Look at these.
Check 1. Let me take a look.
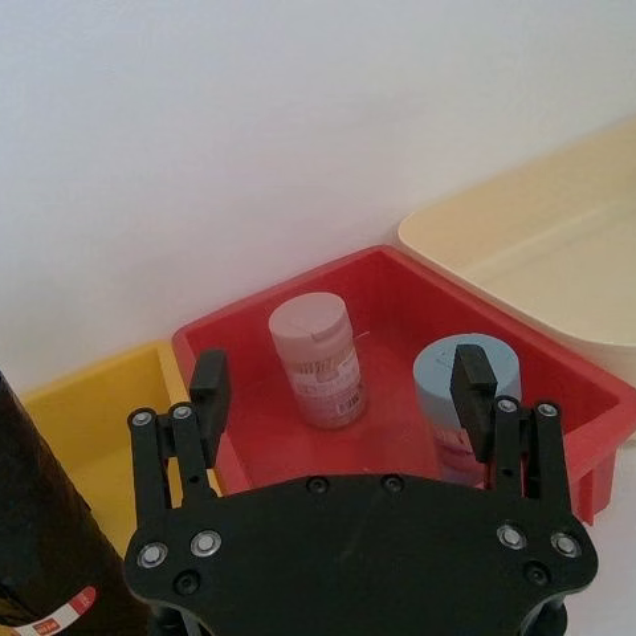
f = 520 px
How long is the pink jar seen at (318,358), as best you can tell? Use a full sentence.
In the real world, the longest dimension of the pink jar seen at (318,358) is about 0.092 meters.
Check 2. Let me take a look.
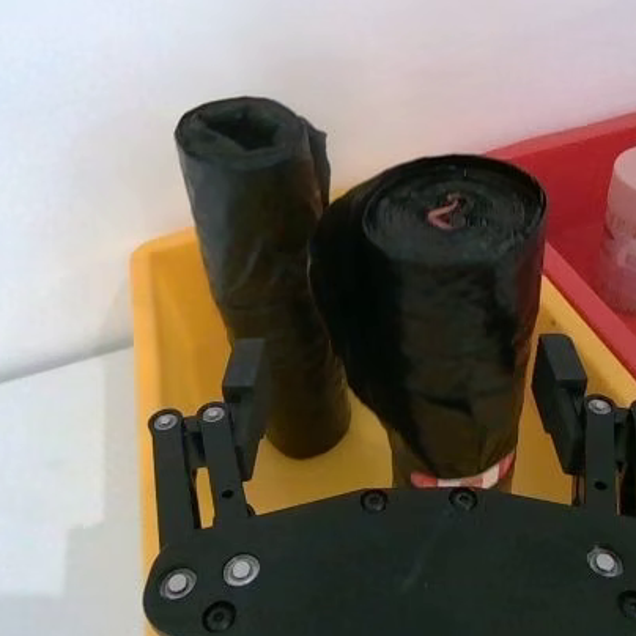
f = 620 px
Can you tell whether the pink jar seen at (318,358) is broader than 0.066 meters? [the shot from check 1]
No
